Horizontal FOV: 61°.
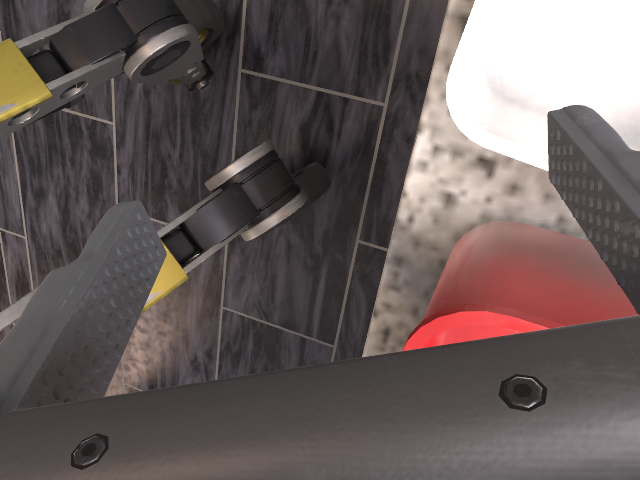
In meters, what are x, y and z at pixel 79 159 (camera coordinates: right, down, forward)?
(-0.596, -0.199, 1.356)

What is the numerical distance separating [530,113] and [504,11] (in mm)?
37

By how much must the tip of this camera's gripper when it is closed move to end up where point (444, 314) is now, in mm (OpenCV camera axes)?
(32, 37, 12)

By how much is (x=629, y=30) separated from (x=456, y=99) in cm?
7.2

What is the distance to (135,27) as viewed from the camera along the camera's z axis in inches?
24.03

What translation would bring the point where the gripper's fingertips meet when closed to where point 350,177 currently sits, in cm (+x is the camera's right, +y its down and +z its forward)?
(5.8, -11.5, 97.8)

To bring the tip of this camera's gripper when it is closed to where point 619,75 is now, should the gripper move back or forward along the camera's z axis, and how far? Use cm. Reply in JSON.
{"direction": "forward", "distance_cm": 4.6}

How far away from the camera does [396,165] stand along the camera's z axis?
3.563ft

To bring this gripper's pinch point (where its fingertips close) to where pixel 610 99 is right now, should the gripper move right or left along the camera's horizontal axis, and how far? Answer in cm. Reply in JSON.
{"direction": "right", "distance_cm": 10.2}

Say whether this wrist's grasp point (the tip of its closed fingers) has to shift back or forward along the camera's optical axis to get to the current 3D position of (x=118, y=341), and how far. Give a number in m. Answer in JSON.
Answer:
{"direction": "back", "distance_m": 0.021}

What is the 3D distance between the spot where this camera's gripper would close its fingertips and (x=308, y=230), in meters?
1.07

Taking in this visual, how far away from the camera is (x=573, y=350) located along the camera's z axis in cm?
6.0

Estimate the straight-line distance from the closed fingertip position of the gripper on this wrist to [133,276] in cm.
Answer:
6.0

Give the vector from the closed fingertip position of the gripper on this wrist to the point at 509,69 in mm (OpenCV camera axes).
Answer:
(67, -51, 57)

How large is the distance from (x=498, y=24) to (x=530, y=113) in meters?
0.03

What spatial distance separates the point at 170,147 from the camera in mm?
1249

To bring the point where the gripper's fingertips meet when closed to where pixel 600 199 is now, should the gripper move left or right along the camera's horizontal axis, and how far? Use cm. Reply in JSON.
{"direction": "right", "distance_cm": 5.2}

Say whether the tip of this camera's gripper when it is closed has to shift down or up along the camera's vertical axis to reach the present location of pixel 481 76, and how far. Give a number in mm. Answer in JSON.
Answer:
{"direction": "up", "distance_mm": 45}

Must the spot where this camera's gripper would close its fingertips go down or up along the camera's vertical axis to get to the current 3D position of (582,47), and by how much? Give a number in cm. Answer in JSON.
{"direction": "up", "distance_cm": 5.6}

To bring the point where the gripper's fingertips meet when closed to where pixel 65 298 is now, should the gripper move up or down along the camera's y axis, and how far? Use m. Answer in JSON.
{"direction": "down", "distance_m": 0.027}
